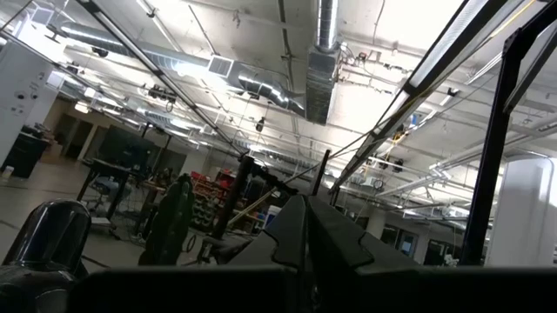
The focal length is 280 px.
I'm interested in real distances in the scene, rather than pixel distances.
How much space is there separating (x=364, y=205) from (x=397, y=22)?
294.7 centimetres

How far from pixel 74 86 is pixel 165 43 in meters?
2.289

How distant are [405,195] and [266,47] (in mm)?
3129

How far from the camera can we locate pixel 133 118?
4.831 m

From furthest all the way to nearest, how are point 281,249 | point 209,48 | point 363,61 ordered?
point 209,48 → point 363,61 → point 281,249

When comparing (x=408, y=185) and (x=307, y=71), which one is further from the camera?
(x=408, y=185)

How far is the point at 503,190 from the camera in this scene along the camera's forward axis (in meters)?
3.243

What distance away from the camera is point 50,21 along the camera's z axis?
3.606 m

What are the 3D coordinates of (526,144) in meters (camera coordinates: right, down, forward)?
(2.637, -0.164, 3.006)

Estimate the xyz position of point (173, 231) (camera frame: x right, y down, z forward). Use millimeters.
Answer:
(-183, 122, 480)

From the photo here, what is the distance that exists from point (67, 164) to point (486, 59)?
572.8 centimetres

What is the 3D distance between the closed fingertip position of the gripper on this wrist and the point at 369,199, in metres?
4.662

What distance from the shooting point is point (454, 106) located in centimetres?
286.4

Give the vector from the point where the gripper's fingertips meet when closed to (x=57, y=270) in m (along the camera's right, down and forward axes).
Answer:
(-0.207, 0.079, 0.136)

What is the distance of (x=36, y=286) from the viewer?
22.5cm

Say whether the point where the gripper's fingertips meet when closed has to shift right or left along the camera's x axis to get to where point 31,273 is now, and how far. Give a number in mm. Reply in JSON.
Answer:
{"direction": "left", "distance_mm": 215}

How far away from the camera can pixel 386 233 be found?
4378 mm

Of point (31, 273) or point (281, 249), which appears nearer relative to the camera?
point (281, 249)

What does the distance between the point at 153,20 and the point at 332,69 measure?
2.203 m

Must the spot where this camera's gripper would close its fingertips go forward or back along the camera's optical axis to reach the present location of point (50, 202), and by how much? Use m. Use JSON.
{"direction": "forward", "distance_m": 0.160}

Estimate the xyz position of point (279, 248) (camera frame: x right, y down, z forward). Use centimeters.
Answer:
(0.0, 2.0, 6.5)

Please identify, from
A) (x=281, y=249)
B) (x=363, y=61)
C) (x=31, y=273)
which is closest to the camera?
(x=281, y=249)

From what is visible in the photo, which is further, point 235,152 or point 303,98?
point 235,152

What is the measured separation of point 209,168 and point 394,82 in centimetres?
315.7

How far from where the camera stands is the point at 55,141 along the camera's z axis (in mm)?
4490

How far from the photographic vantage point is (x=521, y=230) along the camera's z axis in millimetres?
2982

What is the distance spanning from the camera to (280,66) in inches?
130.10
